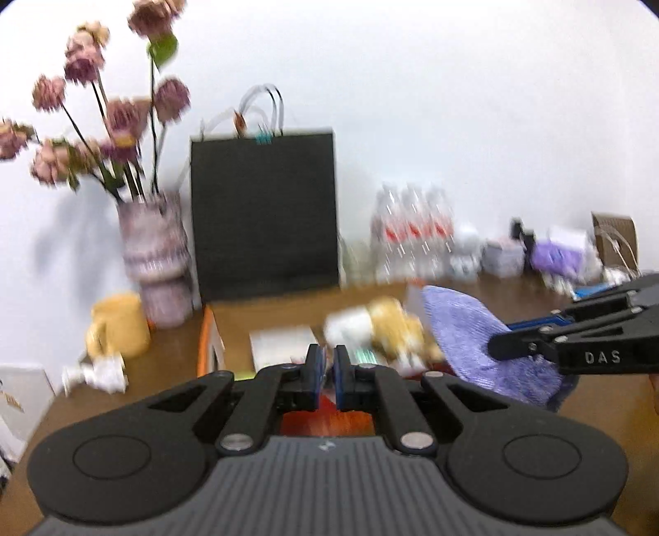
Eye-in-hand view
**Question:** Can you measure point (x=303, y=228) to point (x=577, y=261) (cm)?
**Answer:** Roughly 62.6 cm in a straight line.

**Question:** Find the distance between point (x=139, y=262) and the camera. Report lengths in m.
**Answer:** I'd say 0.464 m.

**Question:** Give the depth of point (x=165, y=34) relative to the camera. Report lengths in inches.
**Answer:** Depth: 10.4 in.

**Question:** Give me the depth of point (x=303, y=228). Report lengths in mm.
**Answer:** That's 532 mm.

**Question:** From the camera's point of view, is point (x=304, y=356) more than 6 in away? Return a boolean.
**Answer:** True

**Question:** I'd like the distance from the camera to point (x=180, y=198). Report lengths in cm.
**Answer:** Around 50.2 cm.

